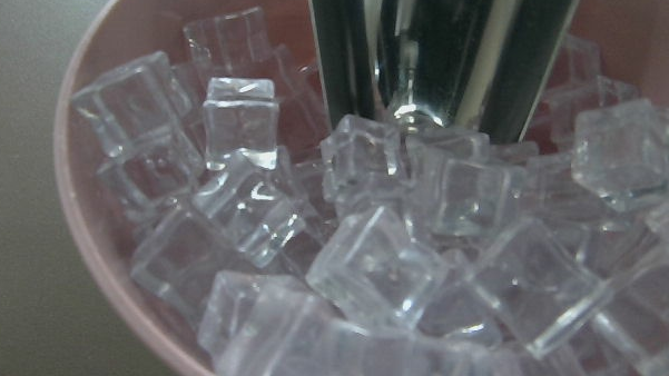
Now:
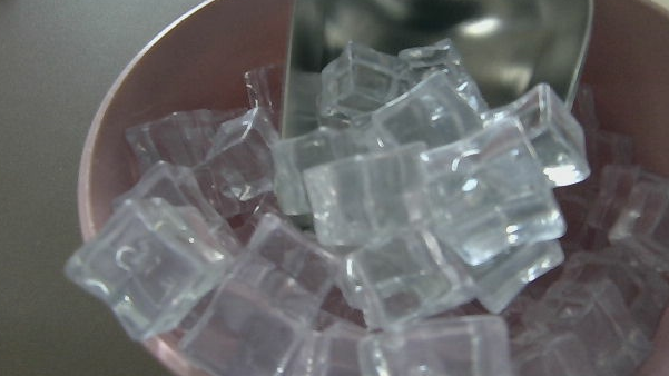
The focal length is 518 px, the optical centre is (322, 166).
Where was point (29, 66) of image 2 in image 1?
[11, 2]
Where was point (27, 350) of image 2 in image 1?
[3, 250]
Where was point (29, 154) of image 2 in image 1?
[9, 79]
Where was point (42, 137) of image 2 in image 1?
[23, 64]
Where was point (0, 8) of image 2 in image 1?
out of view
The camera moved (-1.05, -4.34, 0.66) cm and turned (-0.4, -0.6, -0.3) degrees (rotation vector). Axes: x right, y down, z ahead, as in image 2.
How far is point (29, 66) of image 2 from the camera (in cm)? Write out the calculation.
Match in image 1: (11, 2)
Lens distortion: small
With the camera's turn undone = (11, 2) rotated by (0.4, 0.6, 0.3) degrees = (19, -3)
Parallax in y = -3 − 66 = -69 px
Pixels from centre = -3 − 166 = -169 px
Depth = (focal length × move down − pixels from centre × move ahead) ÷ parallax = (518 × (-4.34) − (-169) × 0.66) ÷ (-69) = (-2248.12 − (-111.54)) ÷ (-69) = -2136.58 ÷ (-69) = 31.0 cm
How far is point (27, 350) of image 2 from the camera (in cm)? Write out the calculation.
Match in image 1: (3, 250)
Lens distortion: small
With the camera's turn undone = (3, 250) rotated by (0.4, 0.6, 0.3) degrees = (10, 244)
Parallax in y = 244 − 350 = -106 px
Pixels from centre = 244 − 166 = 78 px
Depth = (focal length × move down − pixels from centre × move ahead) ÷ parallax = (518 × (-4.34) − 78 × 0.66) ÷ (-106) = (-2248.12 − 51.48) ÷ (-106) = -2299.6 ÷ (-106) = 21.7 cm
